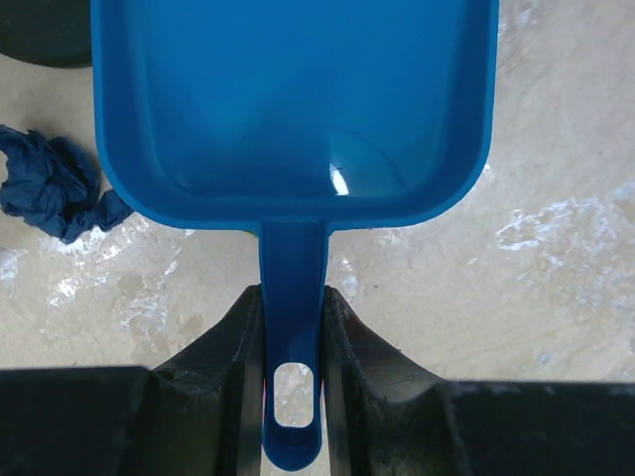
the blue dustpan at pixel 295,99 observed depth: 0.14 m
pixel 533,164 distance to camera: 0.19 m
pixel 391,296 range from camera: 0.21 m
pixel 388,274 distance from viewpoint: 0.21 m
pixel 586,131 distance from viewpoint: 0.18 m
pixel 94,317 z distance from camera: 0.21 m
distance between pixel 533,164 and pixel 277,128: 0.11 m
